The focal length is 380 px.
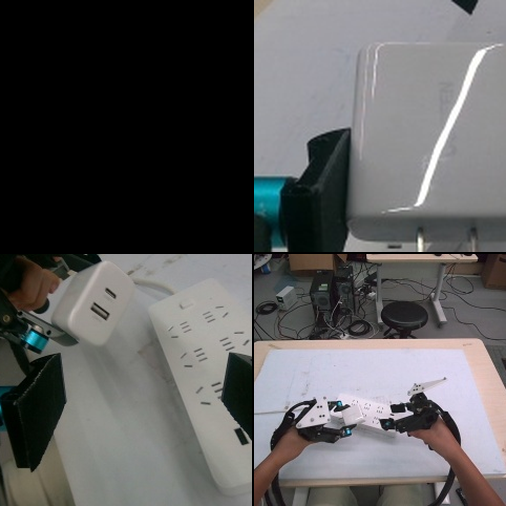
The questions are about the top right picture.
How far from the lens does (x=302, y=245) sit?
0.07 m

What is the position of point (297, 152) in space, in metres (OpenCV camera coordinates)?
(-0.066, 0.022, 0.316)

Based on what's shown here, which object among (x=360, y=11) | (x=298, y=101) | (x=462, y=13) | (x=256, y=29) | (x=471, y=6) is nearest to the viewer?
(x=471, y=6)

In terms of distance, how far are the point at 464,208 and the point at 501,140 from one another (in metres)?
0.02

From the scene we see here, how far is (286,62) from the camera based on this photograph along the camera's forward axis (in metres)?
0.43

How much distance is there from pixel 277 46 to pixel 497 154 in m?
0.42

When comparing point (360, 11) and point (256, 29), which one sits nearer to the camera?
point (360, 11)

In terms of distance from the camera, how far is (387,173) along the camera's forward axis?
8.3cm

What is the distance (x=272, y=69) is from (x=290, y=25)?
0.311 ft

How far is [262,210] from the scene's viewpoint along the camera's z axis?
0.08 metres

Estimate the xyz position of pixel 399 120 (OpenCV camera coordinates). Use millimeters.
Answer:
(5, -1, 90)

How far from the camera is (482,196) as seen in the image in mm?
78

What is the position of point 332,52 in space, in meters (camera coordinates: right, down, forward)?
(-0.049, -0.077, 0.416)

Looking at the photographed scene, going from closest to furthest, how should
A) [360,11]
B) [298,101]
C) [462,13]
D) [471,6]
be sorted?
1. [471,6]
2. [298,101]
3. [462,13]
4. [360,11]

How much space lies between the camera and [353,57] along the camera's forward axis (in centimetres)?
39.5

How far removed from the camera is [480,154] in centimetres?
8.4

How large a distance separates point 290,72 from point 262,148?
10.7 centimetres

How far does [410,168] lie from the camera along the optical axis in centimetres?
8.3

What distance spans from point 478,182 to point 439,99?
0.02 m

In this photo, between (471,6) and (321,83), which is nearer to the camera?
(471,6)

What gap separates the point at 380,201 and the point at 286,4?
20.26 inches

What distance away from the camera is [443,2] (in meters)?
0.42

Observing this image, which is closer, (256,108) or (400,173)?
(400,173)
